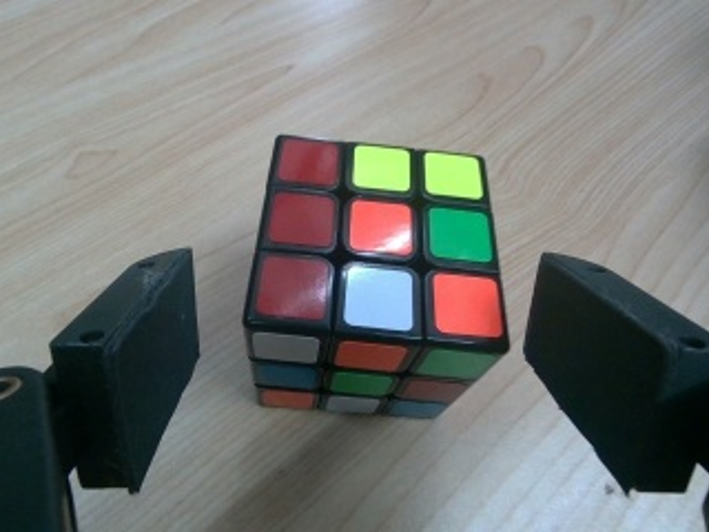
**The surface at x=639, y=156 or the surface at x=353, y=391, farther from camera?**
Of the surface at x=639, y=156 and the surface at x=353, y=391, the one sitting further away is the surface at x=639, y=156.

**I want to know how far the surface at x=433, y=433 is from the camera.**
Along the camera's viewing axis, the surface at x=433, y=433 is 0.146 meters out.

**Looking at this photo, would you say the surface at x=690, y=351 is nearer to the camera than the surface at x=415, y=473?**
Yes.

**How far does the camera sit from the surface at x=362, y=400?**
Looking through the camera, the surface at x=362, y=400 is about 0.132 meters away.

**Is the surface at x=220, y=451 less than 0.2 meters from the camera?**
Yes.

